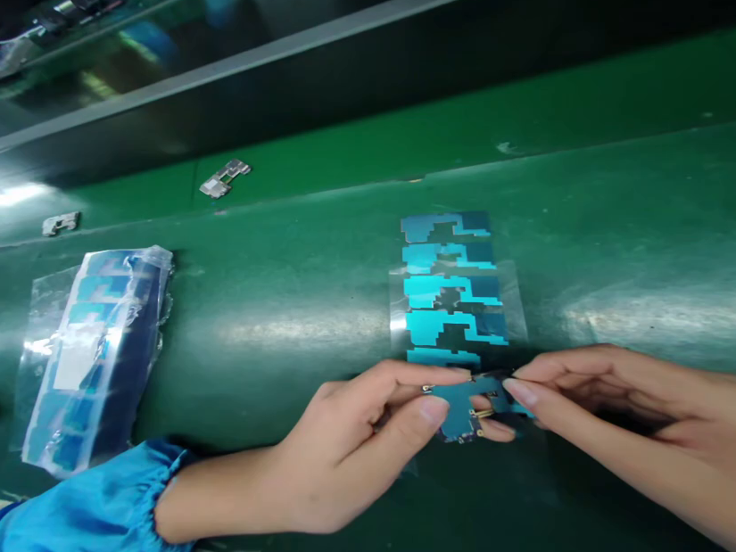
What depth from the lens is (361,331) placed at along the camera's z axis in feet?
0.77

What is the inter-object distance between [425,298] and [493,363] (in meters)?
0.07

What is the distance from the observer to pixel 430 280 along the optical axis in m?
0.24

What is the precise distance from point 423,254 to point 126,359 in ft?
0.95

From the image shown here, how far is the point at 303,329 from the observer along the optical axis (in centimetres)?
24.1

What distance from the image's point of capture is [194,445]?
8.98 inches

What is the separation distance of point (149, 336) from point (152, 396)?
7.3 centimetres

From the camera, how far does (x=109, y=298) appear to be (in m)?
0.24

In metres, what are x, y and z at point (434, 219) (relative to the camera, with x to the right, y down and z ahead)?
(0.054, -0.064, 0.252)

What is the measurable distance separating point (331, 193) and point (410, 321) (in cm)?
17.2

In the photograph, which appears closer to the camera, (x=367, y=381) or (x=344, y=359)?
(x=367, y=381)

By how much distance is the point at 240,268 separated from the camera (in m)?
0.27

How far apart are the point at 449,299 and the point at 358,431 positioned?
132 mm

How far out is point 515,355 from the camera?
22.2cm

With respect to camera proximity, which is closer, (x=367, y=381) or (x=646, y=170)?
(x=367, y=381)

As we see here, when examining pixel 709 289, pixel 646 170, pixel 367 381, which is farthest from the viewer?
pixel 646 170

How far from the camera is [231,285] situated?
26.3cm

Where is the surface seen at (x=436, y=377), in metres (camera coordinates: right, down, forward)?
(0.037, 0.075, 0.176)

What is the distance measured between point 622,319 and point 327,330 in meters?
0.20

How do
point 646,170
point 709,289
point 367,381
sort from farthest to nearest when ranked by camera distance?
point 646,170, point 709,289, point 367,381

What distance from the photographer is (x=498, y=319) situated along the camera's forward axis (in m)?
0.23

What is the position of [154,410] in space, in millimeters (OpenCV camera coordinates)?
(-196, 164, 239)

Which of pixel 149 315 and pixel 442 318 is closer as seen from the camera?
pixel 442 318
